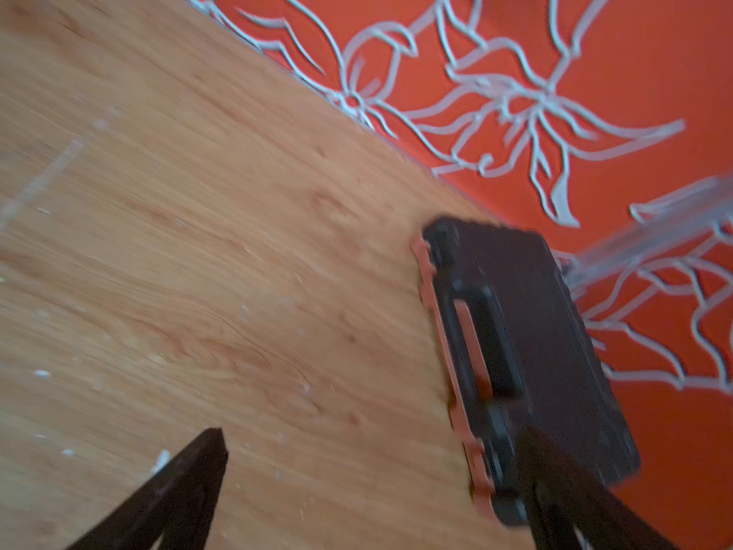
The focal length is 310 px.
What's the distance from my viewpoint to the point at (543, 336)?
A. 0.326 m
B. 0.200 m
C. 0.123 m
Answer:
A
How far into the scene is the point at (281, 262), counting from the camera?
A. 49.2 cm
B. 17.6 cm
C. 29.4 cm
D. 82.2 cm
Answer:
C
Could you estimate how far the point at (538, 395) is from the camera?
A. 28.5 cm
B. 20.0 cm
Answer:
A
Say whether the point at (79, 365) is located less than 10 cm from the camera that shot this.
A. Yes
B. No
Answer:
B
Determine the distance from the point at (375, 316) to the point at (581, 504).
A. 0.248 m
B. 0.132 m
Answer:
A
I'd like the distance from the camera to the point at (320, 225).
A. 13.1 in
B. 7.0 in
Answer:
A
